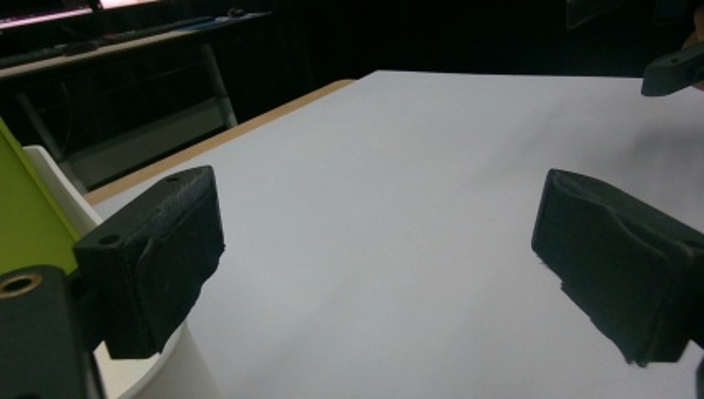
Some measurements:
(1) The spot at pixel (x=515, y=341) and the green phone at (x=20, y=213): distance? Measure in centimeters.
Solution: Somewhere around 33.0 centimeters.
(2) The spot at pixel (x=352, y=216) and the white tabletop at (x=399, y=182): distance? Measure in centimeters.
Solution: Somewhere around 6.4 centimeters.
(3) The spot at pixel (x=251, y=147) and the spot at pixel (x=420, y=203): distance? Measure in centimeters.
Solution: Somewhere around 25.2 centimeters.
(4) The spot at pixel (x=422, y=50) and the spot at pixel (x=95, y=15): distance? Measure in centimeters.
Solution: Somewhere around 129.5 centimeters.
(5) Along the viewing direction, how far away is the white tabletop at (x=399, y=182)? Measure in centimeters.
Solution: That's 33.2 centimeters.
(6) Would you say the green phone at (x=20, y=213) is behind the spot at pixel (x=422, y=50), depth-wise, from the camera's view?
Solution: No.
